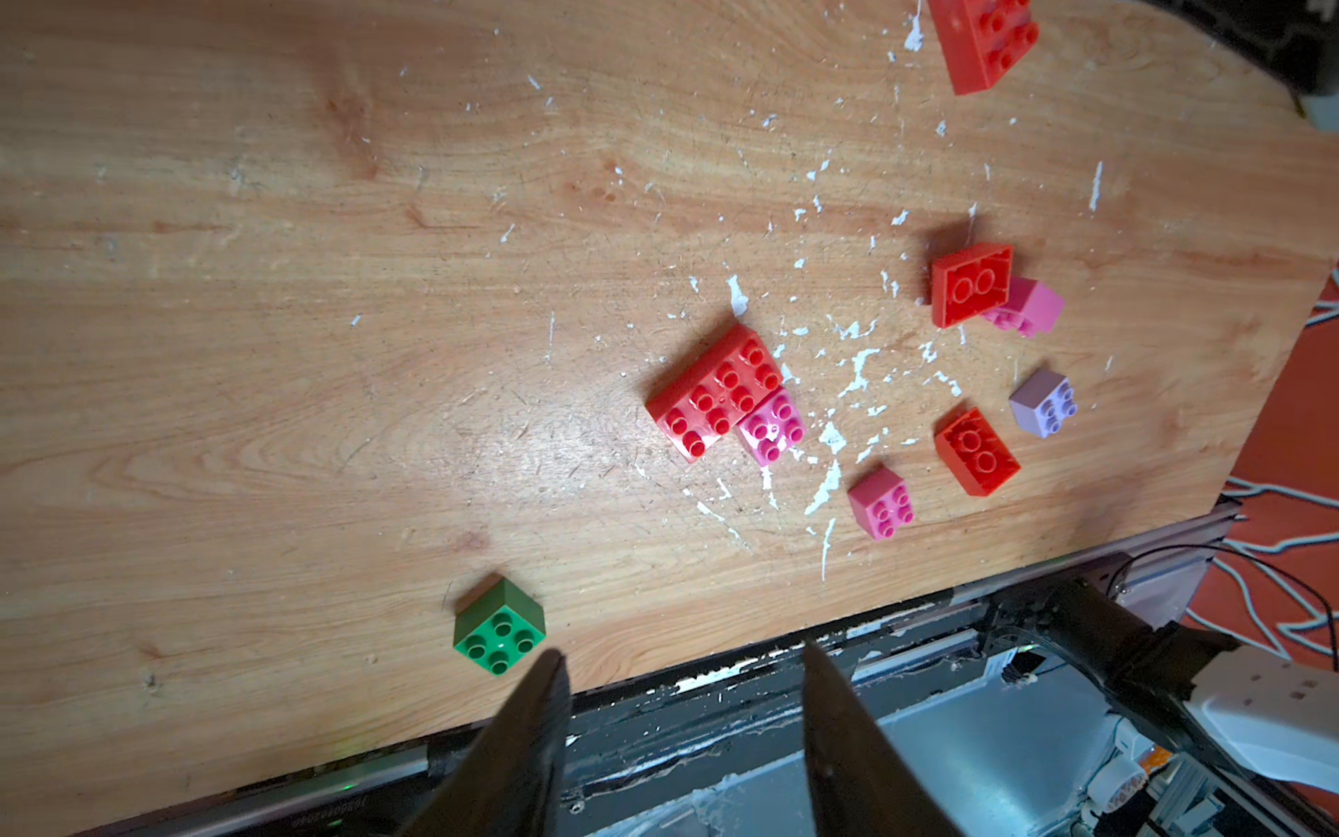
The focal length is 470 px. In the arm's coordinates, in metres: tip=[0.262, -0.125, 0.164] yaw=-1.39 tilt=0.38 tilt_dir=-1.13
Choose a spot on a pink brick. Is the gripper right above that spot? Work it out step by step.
Pink brick: at (881, 501)
Going straight down, the gripper lands at: (564, 406)
Gap right in the image ≈ 0.187 m
Gap up in the image ≈ -0.080 m
Image right, in the arm's axes = (cos(yaw), sin(yaw)) = (cos(-1.39), sin(-1.39)) = (0.180, -0.984)
Image up, in the arm's axes = (-sin(yaw), cos(yaw)) = (0.984, 0.180)
Move = gap right * image right + gap up * image up = 0.187 * (0.180, -0.984) + (-0.080) * (0.984, 0.180) = (-0.045, -0.198) m
Target = tip + move = (0.262, -0.125) + (-0.045, -0.198) = (0.217, -0.323) m
Length of the move = sqrt((-0.045)^2 + (-0.198)^2) = 0.203 m
Lined up (within 0.02 m)? 0.203 >= 0.02, so no
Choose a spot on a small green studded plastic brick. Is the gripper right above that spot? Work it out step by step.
Small green studded plastic brick: at (499, 626)
Going straight down, the gripper lands at: (564, 406)
Gap right in the image ≈ -0.043 m
Gap up in the image ≈ -0.093 m
Image right, in the arm's axes = (cos(yaw), sin(yaw)) = (cos(-1.39), sin(-1.39)) = (0.180, -0.984)
Image up, in the arm's axes = (-sin(yaw), cos(yaw)) = (0.984, 0.180)
Move = gap right * image right + gap up * image up = -0.043 * (0.180, -0.984) + (-0.093) * (0.984, 0.180) = (-0.099, 0.026) m
Target = tip + move = (0.262, -0.125) + (-0.099, 0.026) = (0.163, -0.099) m
Length of the move = sqrt((-0.099)^2 + 0.026^2) = 0.102 m
Lined up (within 0.02 m)? 0.102 >= 0.02, so no
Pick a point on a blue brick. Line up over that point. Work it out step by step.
Blue brick: at (1043, 399)
Going straight down, the gripper lands at: (564, 406)
Gap right in the image ≈ 0.316 m
Gap up in the image ≈ -0.034 m
Image right, in the arm's axes = (cos(yaw), sin(yaw)) = (cos(-1.39), sin(-1.39)) = (0.180, -0.984)
Image up, in the arm's axes = (-sin(yaw), cos(yaw)) = (0.984, 0.180)
Move = gap right * image right + gap up * image up = 0.316 * (0.180, -0.984) + (-0.034) * (0.984, 0.180) = (0.023, -0.317) m
Target = tip + move = (0.262, -0.125) + (0.023, -0.317) = (0.285, -0.442) m
Length of the move = sqrt(0.023^2 + (-0.317)^2) = 0.318 m
Already lined up (within 0.02 m)? 0.318 >= 0.02, so no
